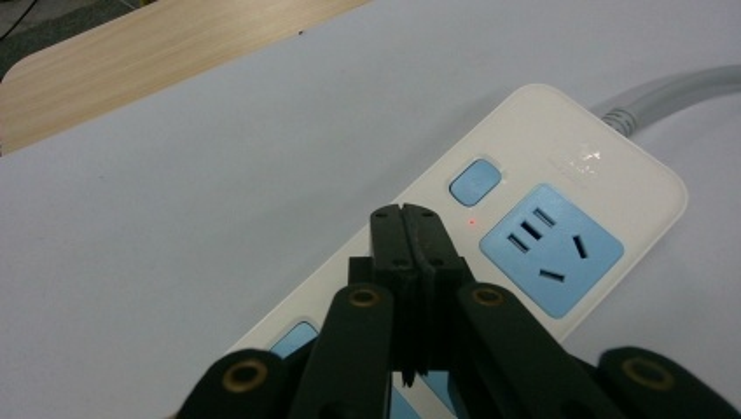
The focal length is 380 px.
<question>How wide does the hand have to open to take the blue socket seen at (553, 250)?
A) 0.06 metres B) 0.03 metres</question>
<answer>B</answer>
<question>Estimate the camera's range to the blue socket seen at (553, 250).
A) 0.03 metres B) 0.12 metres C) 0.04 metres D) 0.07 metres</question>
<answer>B</answer>
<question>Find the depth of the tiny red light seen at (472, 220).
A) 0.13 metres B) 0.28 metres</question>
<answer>A</answer>
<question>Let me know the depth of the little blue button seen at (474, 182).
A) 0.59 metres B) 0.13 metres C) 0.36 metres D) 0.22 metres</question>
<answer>B</answer>
